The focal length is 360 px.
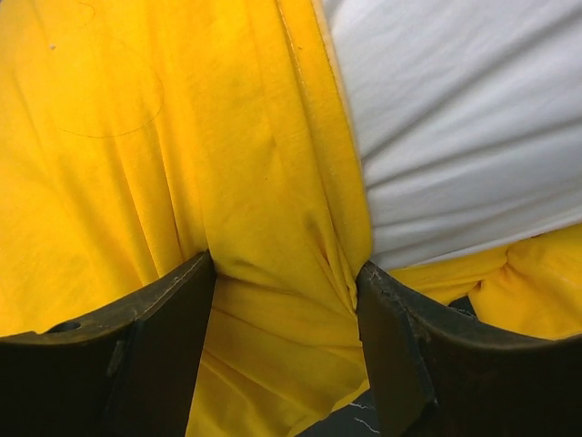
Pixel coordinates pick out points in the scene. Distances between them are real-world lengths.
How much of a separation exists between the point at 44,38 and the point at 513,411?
0.593 ft

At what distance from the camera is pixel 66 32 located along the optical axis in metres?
0.133

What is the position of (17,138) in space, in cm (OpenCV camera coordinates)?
(-11.5, -3.5, 15.2)

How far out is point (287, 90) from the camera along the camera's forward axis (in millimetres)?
114

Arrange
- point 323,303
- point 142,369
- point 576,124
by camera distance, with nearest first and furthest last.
point 142,369 → point 576,124 → point 323,303

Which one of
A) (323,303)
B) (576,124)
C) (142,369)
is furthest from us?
(323,303)

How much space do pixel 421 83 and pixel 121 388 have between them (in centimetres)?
11.0

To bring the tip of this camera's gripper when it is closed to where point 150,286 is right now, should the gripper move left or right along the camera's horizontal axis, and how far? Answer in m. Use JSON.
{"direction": "left", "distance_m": 0.039}

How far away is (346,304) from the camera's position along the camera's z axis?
13.1 cm

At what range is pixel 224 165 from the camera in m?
0.126

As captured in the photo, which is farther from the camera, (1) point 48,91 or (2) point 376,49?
(1) point 48,91

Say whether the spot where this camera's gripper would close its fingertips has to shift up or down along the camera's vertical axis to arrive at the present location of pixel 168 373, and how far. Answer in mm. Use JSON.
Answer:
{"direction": "down", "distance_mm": 24}

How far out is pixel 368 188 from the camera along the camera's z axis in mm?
122

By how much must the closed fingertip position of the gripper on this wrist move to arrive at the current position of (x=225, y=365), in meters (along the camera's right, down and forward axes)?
(-0.023, 0.042, 0.001)

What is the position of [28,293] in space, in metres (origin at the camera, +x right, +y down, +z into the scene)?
(-0.119, 0.034, 0.163)

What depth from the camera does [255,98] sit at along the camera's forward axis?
120 millimetres

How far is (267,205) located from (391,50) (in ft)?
0.204

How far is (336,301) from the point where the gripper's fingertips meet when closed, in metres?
0.029

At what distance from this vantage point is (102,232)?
14.6cm

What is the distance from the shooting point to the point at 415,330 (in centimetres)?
8.1

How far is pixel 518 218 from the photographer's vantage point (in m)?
0.123

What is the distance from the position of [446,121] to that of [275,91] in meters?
0.054

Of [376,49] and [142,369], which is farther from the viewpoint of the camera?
[376,49]

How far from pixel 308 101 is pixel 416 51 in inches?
1.36

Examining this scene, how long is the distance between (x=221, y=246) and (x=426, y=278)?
82mm

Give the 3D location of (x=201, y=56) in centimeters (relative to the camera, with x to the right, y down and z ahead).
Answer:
(-2.8, -5.6, 12.1)

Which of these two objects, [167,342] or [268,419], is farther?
[268,419]
